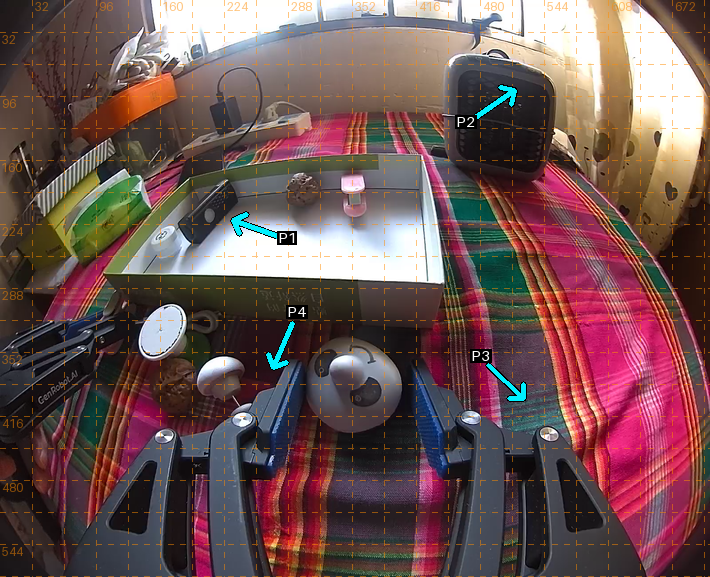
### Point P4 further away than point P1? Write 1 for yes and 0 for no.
0

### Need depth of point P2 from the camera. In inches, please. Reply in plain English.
About 6.5 inches.

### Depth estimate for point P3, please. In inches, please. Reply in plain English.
4.3 inches.

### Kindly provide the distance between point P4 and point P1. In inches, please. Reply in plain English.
About 6.1 inches apart.

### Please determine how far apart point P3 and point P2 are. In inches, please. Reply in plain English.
Around 10.2 inches.

